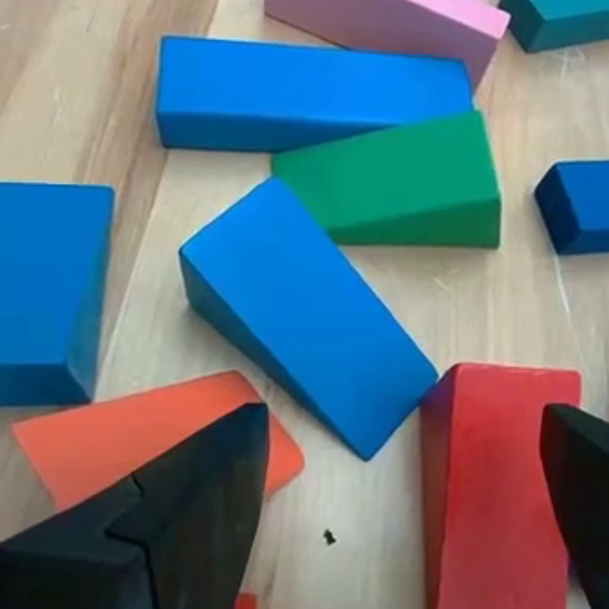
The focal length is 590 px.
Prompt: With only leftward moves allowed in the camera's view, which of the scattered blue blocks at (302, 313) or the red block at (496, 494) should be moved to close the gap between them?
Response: The red block.

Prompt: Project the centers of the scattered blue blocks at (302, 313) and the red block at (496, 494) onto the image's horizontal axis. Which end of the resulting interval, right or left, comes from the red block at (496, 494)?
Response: Right.

